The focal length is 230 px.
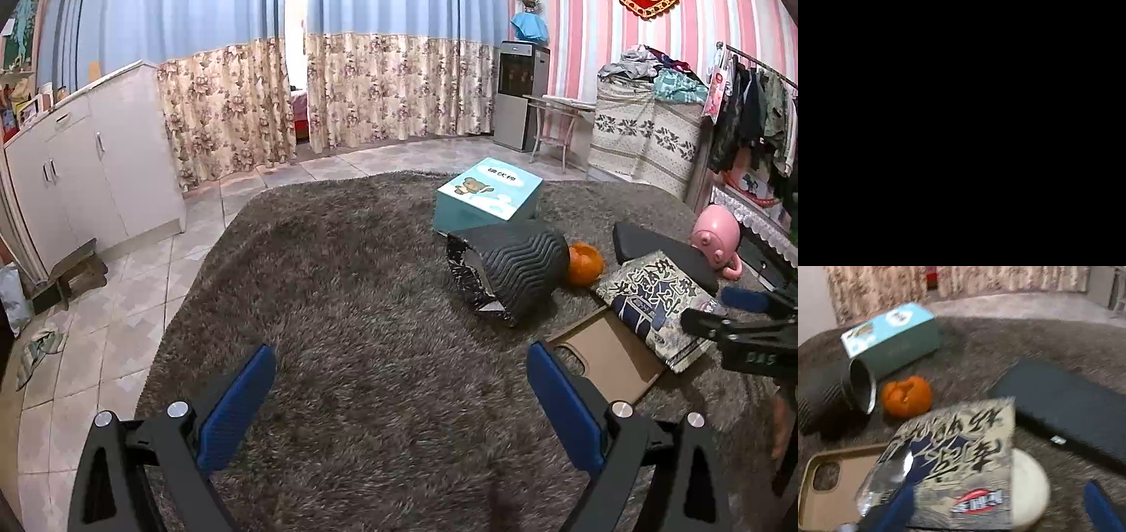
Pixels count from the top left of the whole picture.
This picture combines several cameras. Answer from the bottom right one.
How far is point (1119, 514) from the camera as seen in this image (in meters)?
0.065

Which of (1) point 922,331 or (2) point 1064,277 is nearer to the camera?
(1) point 922,331

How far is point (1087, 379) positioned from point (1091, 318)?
2027 mm

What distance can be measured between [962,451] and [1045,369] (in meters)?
0.135

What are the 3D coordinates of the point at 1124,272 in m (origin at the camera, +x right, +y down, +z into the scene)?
(1.560, -1.351, 1.672)

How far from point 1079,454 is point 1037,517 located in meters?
0.069

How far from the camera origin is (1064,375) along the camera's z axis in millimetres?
213

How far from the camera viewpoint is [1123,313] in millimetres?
1956

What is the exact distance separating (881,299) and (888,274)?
252 millimetres

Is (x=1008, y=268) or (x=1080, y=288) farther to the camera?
(x=1080, y=288)

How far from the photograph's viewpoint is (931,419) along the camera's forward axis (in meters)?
0.179

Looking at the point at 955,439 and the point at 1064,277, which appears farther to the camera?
the point at 1064,277

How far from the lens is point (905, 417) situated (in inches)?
7.86

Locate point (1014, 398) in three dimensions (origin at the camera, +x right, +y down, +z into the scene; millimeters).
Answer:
(46, -1, 199)

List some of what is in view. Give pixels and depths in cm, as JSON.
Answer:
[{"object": "orange peel", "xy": [907, 396], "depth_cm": 19.6}, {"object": "printed snack bag", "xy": [956, 463], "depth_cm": 12.9}, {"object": "black ribbed cup", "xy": [835, 403], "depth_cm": 18.2}, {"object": "teal box", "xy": [896, 336], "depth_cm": 24.6}, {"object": "tan phone case", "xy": [835, 490], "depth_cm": 15.8}]

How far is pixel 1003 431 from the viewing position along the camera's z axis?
14.1 centimetres

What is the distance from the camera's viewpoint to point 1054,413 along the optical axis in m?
0.181

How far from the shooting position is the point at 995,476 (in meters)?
0.111
